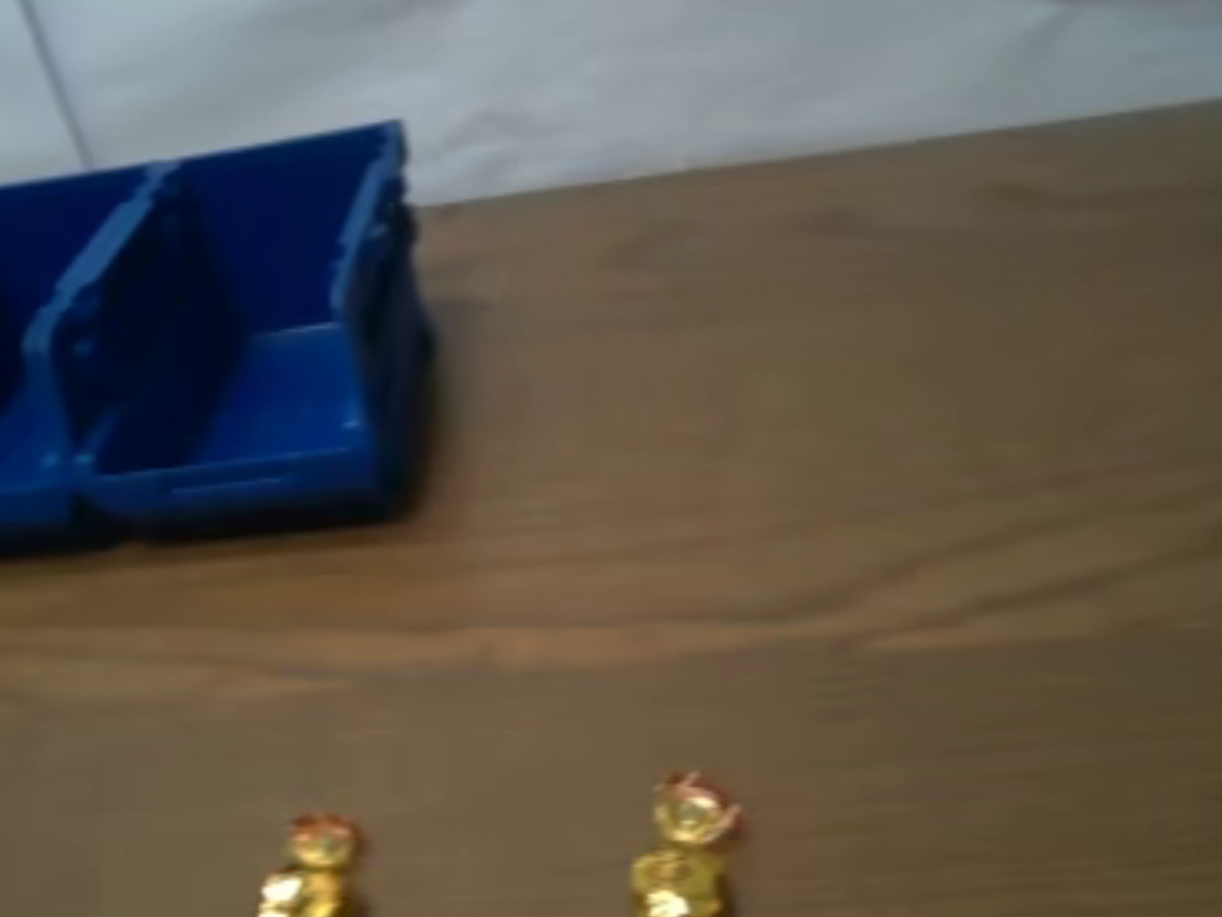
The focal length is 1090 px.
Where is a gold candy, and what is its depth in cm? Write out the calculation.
Pixel: (679, 875)
Opposite edges: (636, 897), (729, 905)
Size in the image = √((729 - 636)² + (905 - 897)²) = 93 px
Actual size ≈ 2.0 cm
Distance = focal length × actual size / size in the image = 1090 × 2.0 / 93 = 23.4 cm
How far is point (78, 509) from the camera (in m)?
0.356
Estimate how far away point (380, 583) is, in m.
0.343
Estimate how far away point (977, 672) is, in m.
0.277
